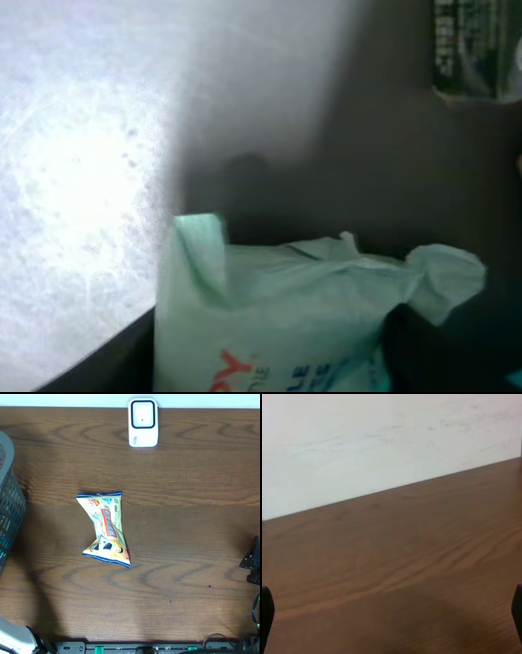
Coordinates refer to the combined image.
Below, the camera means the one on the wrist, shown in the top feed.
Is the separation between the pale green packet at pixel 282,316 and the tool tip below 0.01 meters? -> No.
